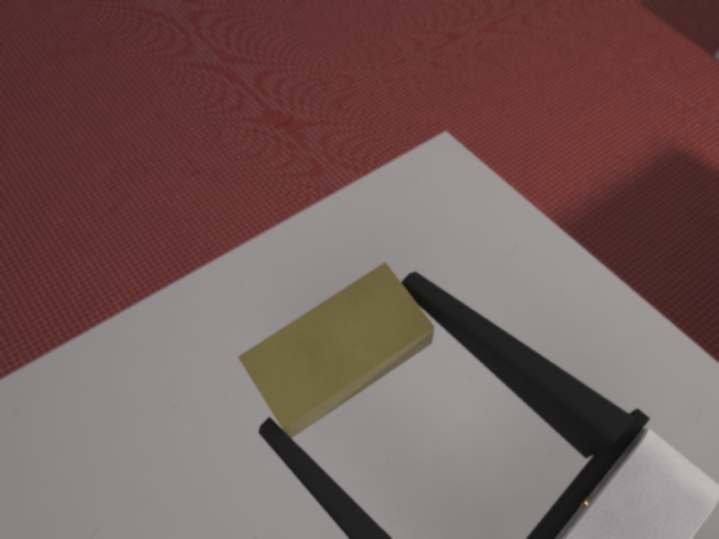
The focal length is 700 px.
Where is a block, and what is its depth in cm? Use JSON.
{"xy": [337, 349], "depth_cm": 27.4}
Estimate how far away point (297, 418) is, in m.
0.264
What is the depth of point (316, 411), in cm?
27.3
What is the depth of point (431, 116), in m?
1.838
